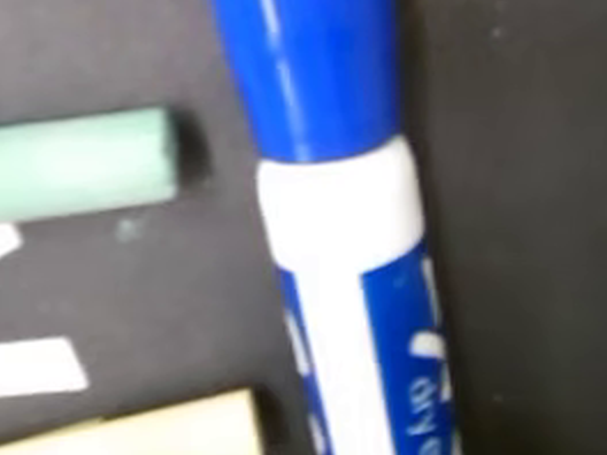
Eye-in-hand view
the blue marker located at 346,320 range from camera: 83 millimetres.
shallower of the spot at 511,286 and the spot at 267,51: The spot at 267,51.
the spot at 592,106 range from camera: 94 millimetres.
distance camera to the spot at 134,267: 97 millimetres.
Euclidean the spot at 592,106–the blue marker located at 346,320: 40 millimetres.
the spot at 385,31 z-depth: 74 millimetres.
the spot at 419,375 observed depth: 88 millimetres.
